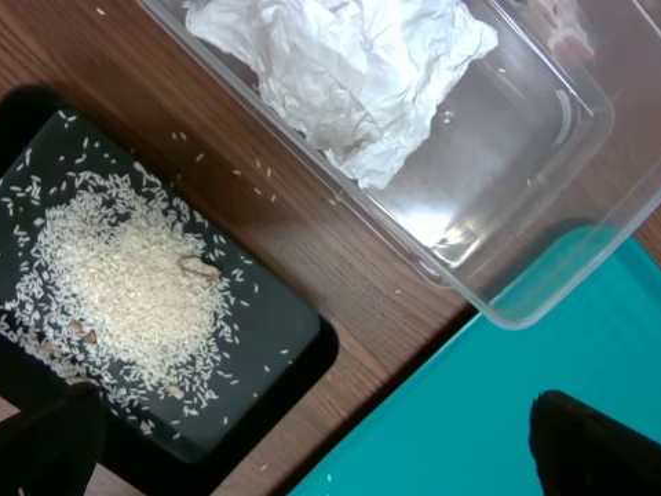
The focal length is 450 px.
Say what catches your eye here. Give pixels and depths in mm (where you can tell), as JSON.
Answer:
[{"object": "clear tub", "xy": [649, 152]}, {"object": "rice grains", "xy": [126, 288], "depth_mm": 329}, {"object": "teal tray", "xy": [566, 331], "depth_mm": 374}, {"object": "table", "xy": [306, 226], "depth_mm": 338}, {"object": "napkin", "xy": [346, 76], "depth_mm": 282}, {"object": "black tray", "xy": [277, 324], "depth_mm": 348}]

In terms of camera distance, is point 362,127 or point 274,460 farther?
point 274,460

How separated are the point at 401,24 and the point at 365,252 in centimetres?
16.1

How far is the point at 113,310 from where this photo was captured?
331 millimetres

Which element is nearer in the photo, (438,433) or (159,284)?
(159,284)

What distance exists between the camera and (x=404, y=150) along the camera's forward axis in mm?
314

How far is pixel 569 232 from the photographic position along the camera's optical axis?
1.140ft

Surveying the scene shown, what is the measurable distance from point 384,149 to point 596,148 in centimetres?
16.5

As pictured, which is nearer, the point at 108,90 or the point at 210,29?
the point at 210,29

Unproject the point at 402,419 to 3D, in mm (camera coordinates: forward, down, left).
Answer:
(374, 143, -60)

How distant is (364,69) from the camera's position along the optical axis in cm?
28.8

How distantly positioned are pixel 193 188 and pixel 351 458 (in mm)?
255

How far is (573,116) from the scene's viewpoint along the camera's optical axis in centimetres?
33.7

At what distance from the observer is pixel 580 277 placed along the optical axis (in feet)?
0.83

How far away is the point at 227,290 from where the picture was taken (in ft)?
1.11

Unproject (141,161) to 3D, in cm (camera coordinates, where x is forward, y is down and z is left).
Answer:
(31.7, -6.2, 13.6)

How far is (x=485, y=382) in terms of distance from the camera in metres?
0.38

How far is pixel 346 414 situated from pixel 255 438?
0.252ft
